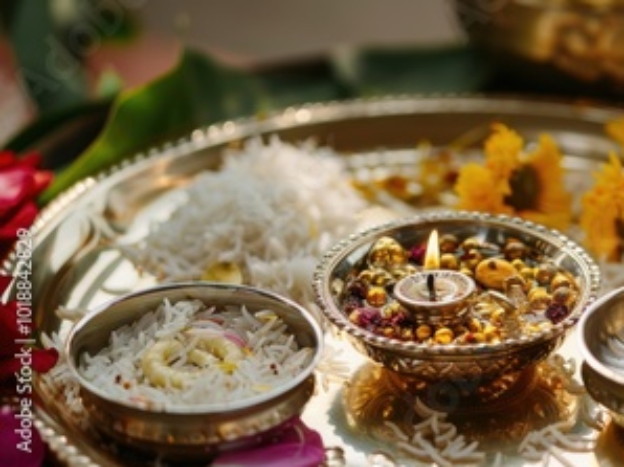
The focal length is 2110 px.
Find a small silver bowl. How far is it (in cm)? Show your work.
Pixel: (455, 352)
Edge pixels: (317, 300), (595, 294)
Apparent size = √((595 - 317)² + (300 - 294)²) = 278 px
Actual size ≈ 8.3 cm
Depth = focal length · actual size / apparent size = 2110 · 8.3 / 278 = 63.0 cm
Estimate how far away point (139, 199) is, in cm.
77.2
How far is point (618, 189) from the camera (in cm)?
71.7
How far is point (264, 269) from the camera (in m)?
0.70
